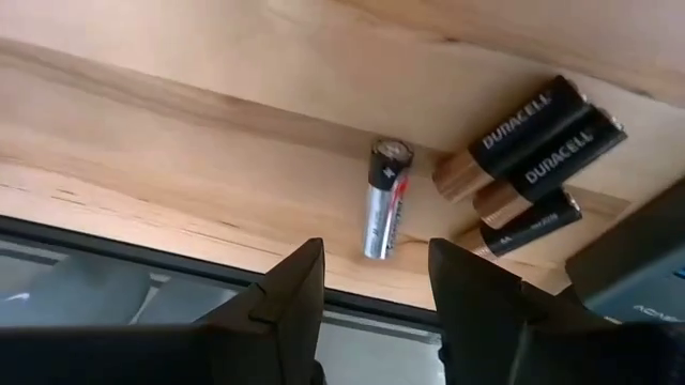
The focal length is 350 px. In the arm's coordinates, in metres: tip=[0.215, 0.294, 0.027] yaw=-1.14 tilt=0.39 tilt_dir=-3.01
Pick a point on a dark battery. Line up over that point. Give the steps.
Dark battery: at (552, 213)
Spot straight below the gripper: (388, 204)
Error right in the picture ≈ 0.056 m
Error up in the picture ≈ 0.002 m
Picture right, in the arm's axes = (cos(yaw), sin(yaw)) = (cos(-1.14), sin(-1.14)) = (0.418, -0.909)
Picture up, in the arm's axes = (-sin(yaw), cos(yaw)) = (0.909, 0.418)
Move = error right · picture right + error up · picture up = 0.056 · (0.418, -0.909) + 0.002 · (0.909, 0.418) = (0.025, -0.050) m
New position = tip + move = (0.215, 0.294) + (0.025, -0.050) = (0.240, 0.244) m
Length of the move = √(0.025² + (-0.050)²) = 0.056 m
Lined up before the move (within 0.02 m)? 0.056 ≥ 0.02, so no
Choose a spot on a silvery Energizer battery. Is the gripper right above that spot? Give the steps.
Silvery Energizer battery: at (391, 153)
Spot straight below the gripper: (388, 204)
Error right in the picture ≈ -0.001 m
Error up in the picture ≈ 0.019 m
Picture right, in the arm's axes = (cos(yaw), sin(yaw)) = (cos(-1.14), sin(-1.14)) = (0.418, -0.909)
Picture up, in the arm's axes = (-sin(yaw), cos(yaw)) = (0.909, 0.418)
Move = error right · picture right + error up · picture up = -0.001 · (0.418, -0.909) + 0.019 · (0.909, 0.418) = (0.017, 0.009) m
New position = tip + move = (0.215, 0.294) + (0.017, 0.009) = (0.232, 0.303) m
Length of the move = √(0.017² + 0.009²) = 0.019 m
Lined up (within 0.02 m)? 0.019 < 0.02, so yes
